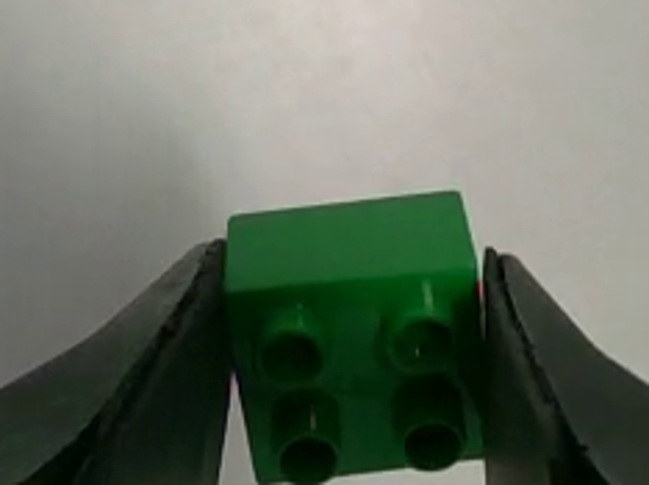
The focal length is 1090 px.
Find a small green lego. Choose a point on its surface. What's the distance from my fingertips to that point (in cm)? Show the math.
Where the fingertips would meet: at (359, 276), depth ≈ 14.9 cm
Small green lego: at (353, 297), depth ≈ 13.4 cm
Forward = object depth - fingertip depth = 13.4 - 14.9 = -1.5 cm
Right of the fingertips ≈ 0.0 cm
Down from the fingertips ≈ 0.1 cm
Distance = √(forward² + right² + down²) = √((-1.5)² + 0.0² + 0.1²) = 1.5 cm
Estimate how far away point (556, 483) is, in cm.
7.7
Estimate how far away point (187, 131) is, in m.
0.263
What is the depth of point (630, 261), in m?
0.298
